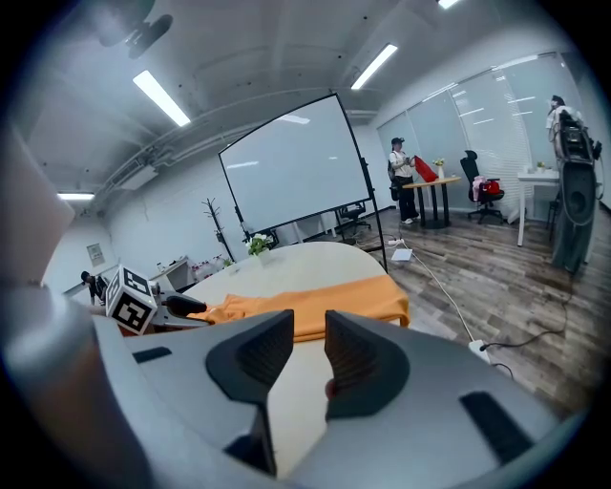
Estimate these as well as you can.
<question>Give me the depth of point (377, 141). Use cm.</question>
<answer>335.4 centimeters</answer>
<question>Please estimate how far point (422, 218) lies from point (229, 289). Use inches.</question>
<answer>112.0 inches</answer>
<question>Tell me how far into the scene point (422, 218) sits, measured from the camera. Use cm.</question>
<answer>212.3 centimeters</answer>
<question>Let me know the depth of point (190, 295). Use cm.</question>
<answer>57.9 centimeters</answer>
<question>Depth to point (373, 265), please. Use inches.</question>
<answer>14.8 inches</answer>
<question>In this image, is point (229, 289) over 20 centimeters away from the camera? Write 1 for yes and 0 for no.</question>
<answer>1</answer>
